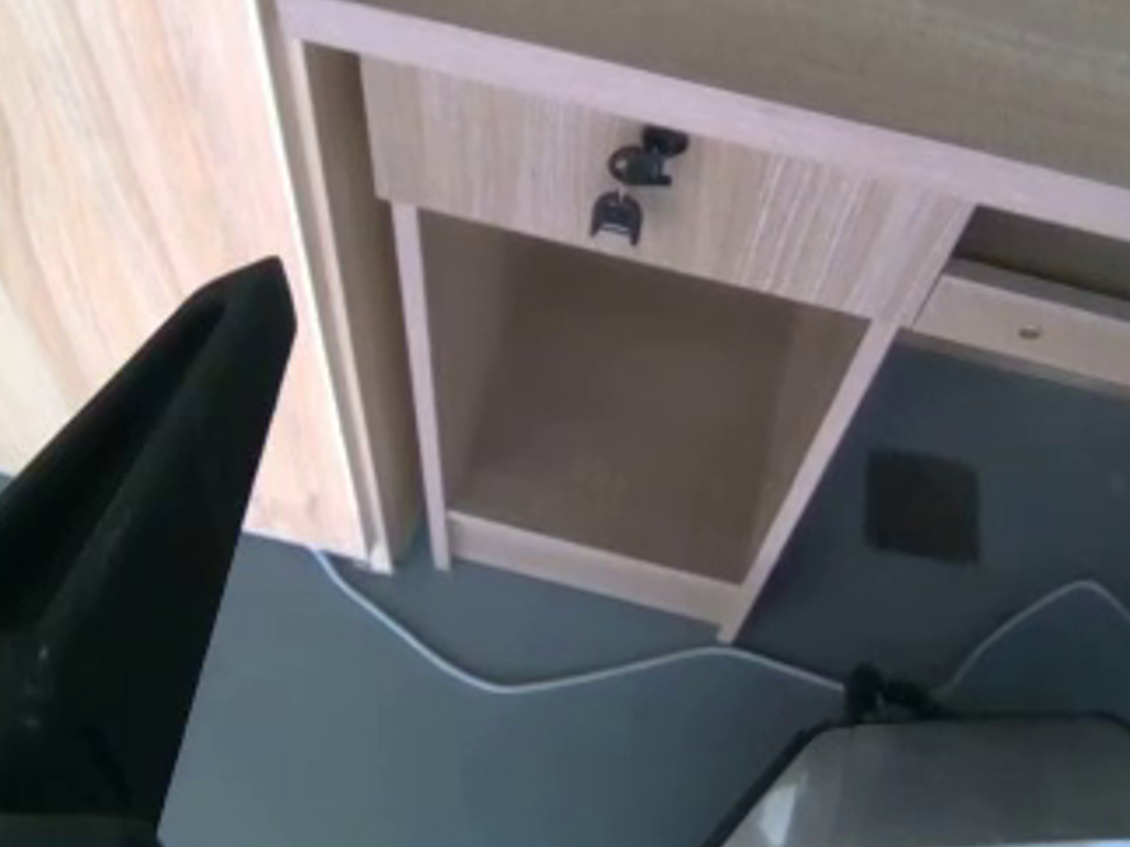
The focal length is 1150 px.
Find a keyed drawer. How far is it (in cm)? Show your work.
Location: (792, 229)
Edge pixels: (371, 127), (942, 264)
Size in pixels = √((942 - 371)² + (264 - 127)²) = 587 px
Real size ≈ 28.8 cm
Depth = focal length · real size / size in pixels = 1150 · 28.8 / 587 = 56.4 cm
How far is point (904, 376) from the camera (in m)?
1.281
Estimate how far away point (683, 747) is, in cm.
103.5
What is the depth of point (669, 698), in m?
1.060
